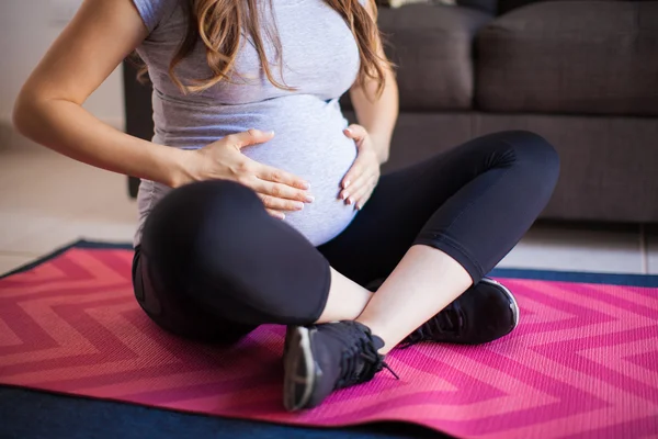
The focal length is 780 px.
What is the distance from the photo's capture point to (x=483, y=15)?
192 cm

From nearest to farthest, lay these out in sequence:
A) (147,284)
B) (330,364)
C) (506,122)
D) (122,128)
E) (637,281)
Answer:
(330,364) → (147,284) → (637,281) → (506,122) → (122,128)

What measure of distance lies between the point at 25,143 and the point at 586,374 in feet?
7.73

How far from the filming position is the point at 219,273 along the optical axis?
0.80 m

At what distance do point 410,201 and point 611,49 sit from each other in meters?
0.69

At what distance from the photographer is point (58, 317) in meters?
1.18

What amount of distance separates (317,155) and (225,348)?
29 centimetres

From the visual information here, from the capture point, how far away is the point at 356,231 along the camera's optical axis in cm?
110

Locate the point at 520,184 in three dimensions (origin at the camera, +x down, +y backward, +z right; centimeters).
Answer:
(-5, -103, 25)

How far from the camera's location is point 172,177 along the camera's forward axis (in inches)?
36.6

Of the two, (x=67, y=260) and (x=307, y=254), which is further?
(x=67, y=260)

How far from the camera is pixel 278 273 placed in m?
0.82

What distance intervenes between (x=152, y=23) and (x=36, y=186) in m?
1.50

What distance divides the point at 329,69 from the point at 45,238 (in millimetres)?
968

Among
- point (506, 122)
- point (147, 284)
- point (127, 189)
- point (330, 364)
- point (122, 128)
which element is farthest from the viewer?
point (122, 128)

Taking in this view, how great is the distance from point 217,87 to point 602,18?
96 cm

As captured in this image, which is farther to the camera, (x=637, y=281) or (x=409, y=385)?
(x=637, y=281)

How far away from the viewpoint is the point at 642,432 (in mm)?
818

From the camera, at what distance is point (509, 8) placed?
2.07m

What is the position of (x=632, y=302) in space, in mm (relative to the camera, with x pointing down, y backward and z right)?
(133, -1248, 485)

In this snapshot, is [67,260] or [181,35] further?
[67,260]

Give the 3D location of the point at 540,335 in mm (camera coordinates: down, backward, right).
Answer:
(165, -1109, 300)

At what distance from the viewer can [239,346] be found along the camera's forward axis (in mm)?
1073
